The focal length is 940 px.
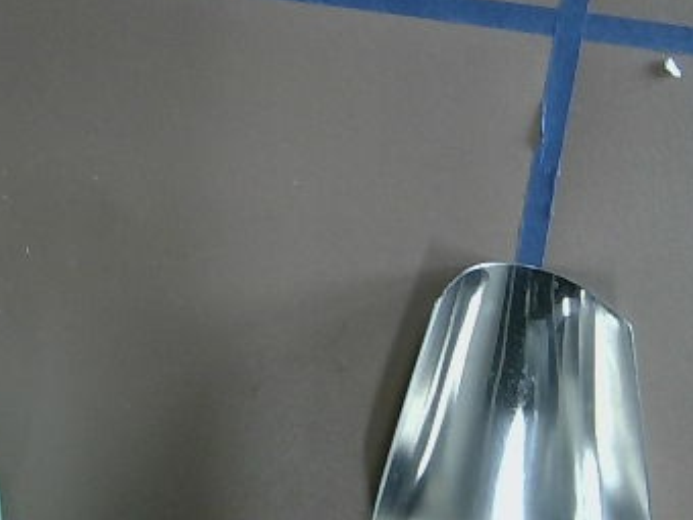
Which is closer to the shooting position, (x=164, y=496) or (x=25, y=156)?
(x=25, y=156)

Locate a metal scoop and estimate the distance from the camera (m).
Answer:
(508,502), 0.341 m

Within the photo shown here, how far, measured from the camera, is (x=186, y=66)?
1.104 ft

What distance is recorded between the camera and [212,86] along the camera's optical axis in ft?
1.11

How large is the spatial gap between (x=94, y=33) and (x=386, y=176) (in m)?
0.12

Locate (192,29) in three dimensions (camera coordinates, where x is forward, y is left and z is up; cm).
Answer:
(33.5, 5.6, 8.4)

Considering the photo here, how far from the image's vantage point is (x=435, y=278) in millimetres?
353

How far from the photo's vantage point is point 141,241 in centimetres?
34.5

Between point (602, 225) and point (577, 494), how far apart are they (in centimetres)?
9.5

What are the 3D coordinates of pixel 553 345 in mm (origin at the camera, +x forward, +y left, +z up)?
(343, -72, -30)

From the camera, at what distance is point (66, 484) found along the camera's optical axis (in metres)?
0.36

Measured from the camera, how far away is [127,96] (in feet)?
1.11

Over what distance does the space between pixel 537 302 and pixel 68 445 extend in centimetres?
18.2

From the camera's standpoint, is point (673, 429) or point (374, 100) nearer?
point (374, 100)

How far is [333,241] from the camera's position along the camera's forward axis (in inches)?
13.74

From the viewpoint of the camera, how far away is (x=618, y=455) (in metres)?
0.35

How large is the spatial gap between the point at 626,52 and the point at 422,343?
0.419 ft
